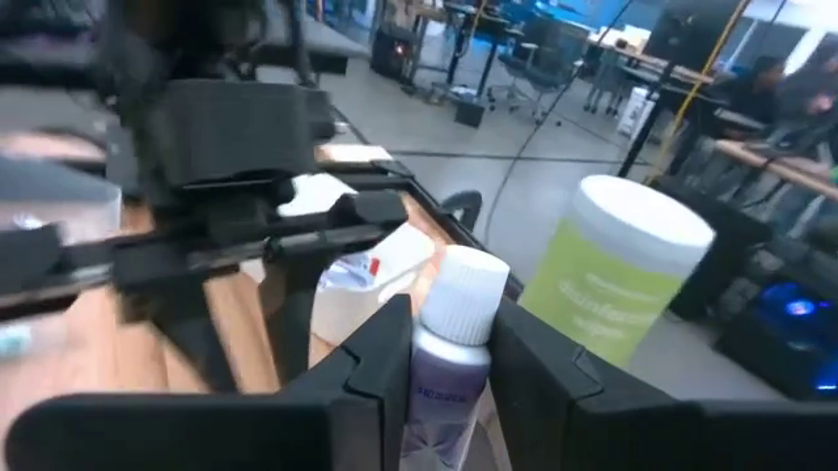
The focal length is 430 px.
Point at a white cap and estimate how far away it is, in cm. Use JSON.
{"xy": [468, 295], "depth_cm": 9.1}
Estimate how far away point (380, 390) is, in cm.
6.2
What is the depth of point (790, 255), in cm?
203.5
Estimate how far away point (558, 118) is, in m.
5.28
